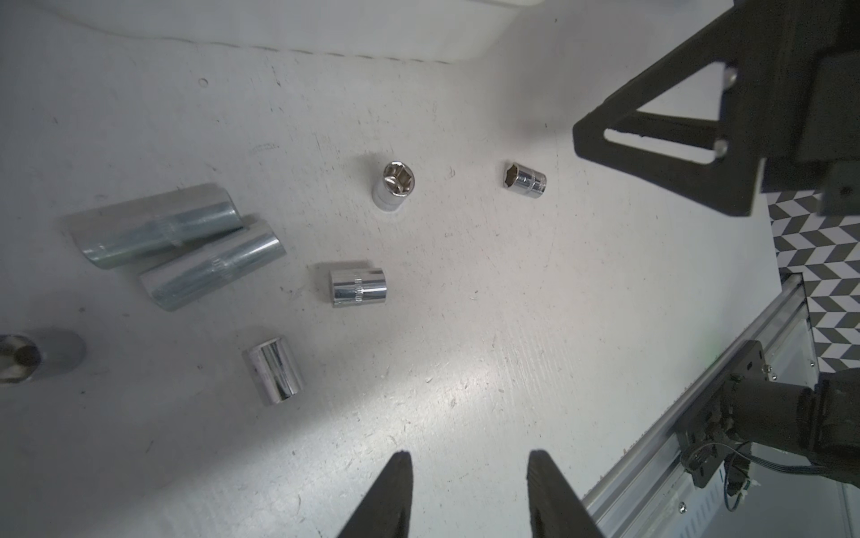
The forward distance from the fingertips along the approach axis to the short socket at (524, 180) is 0.153 m.
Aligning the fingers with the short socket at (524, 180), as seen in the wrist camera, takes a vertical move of 0.053 m up.
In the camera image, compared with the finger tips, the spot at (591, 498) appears lower.
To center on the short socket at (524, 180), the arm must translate right.
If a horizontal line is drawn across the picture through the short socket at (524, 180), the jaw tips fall below it.
